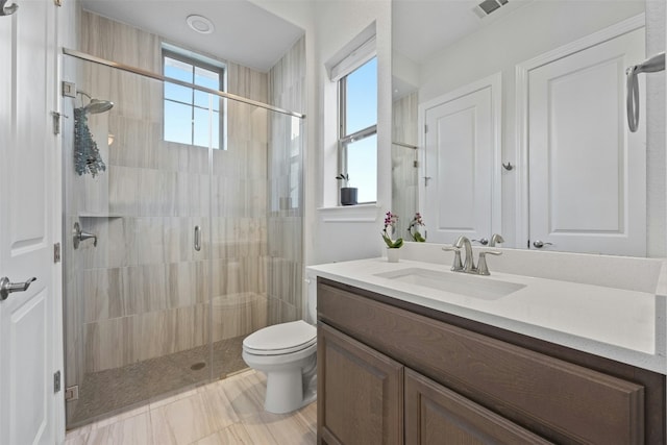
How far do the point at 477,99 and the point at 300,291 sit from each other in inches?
70.5

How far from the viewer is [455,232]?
4.23ft

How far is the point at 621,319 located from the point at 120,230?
244 cm

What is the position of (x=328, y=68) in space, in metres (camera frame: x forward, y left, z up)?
(2.14, 0.04, 1.22)

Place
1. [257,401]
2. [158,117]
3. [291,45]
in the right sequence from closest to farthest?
[257,401] < [158,117] < [291,45]

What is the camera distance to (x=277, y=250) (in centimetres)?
233

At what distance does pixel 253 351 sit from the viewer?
4.85ft

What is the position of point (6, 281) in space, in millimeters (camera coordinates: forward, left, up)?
(798, 960, -175)

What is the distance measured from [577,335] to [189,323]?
2.29 m

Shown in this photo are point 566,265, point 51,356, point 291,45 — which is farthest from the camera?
point 291,45

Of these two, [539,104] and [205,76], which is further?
[205,76]

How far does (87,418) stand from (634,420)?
2.25 metres

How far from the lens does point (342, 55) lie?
2006 millimetres

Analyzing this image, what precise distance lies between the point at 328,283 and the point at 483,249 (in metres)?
0.68

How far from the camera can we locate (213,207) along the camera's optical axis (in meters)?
2.11

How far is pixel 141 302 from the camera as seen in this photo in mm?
1961

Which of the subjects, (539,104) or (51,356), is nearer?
(539,104)

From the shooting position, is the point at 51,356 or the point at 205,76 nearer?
the point at 51,356

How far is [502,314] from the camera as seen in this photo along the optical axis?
61 centimetres

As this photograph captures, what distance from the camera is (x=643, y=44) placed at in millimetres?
818

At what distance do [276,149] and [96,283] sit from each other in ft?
5.21

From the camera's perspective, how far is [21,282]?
2.91 ft

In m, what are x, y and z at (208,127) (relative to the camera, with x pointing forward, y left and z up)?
(2.06, 0.95, 0.72)
